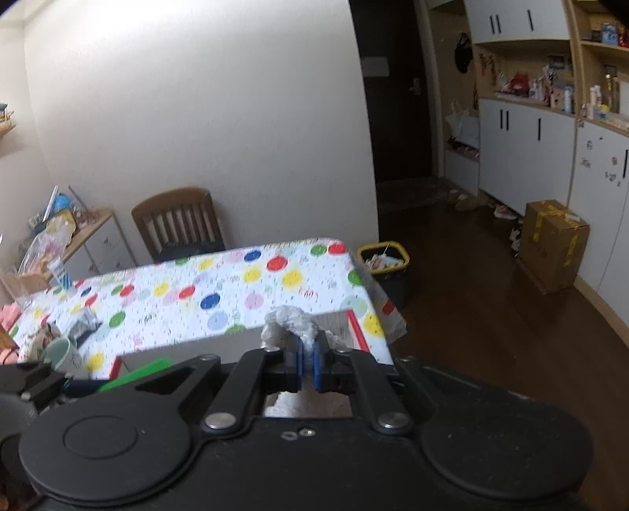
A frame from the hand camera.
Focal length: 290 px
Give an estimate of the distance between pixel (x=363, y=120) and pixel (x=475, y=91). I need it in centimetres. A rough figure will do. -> 144 cm
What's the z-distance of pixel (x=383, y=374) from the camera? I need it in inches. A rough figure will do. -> 3 in
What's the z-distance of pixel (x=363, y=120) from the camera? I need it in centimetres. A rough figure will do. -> 113 cm
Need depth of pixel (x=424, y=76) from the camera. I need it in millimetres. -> 2260 mm
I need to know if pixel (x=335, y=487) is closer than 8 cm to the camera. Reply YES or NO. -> YES
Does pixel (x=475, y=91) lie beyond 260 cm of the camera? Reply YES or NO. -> NO
